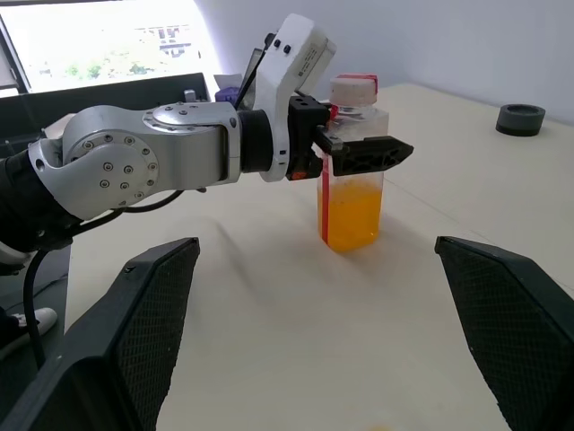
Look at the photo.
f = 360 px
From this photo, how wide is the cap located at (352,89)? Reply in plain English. From the image, the width of the cap located at (352,89) is estimated at 3.7 cm.
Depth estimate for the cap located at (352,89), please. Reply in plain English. Along the camera's viewing axis, the cap located at (352,89) is 28.0 cm out.
